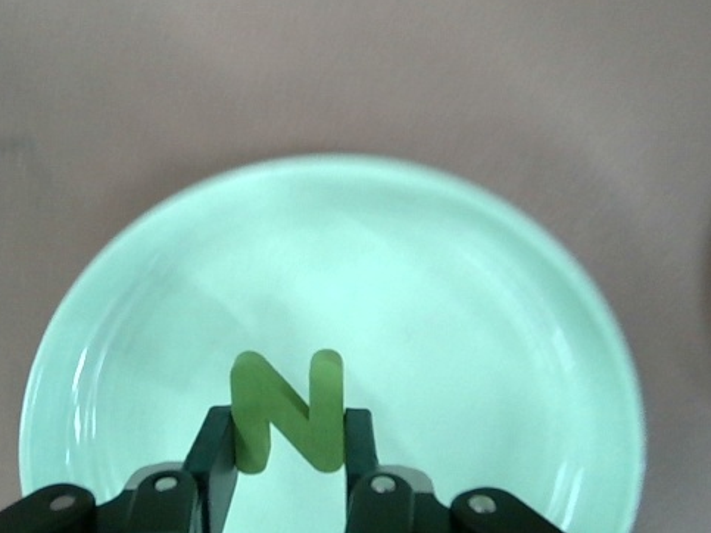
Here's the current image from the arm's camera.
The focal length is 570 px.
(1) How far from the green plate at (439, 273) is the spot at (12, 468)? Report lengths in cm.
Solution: 16.9
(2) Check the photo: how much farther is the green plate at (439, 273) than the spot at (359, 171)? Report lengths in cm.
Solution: 3.2
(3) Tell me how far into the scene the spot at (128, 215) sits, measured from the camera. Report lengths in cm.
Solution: 18.8
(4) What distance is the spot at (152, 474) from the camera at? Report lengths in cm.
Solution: 12.1
